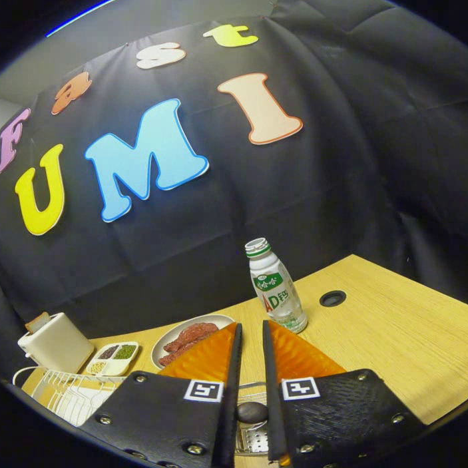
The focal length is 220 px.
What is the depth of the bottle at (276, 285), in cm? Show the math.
True size ~ 6.3 cm
Edge pixels: (256, 294), (292, 279)
Size in pixels = sqrt((292 - 256)**2 + (294 - 279)**2) = 39 px
Distance from the camera = focal length * true size / size in pixels = 220 * 6.3 / 39 = 35.5 cm
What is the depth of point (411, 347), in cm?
19.9
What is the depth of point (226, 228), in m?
0.568
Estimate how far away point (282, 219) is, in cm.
58.1
